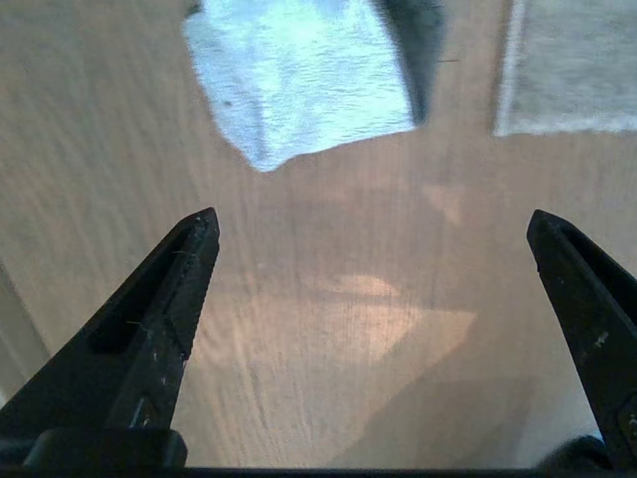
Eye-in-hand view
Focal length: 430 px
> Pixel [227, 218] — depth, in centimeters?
about 34.7 cm
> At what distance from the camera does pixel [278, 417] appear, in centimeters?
about 47.6 cm
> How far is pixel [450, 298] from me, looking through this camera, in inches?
about 15.6 in
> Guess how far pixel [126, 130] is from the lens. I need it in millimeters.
about 307 mm
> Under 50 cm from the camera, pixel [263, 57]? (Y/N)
Y
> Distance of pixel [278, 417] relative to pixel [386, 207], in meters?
about 0.275 m
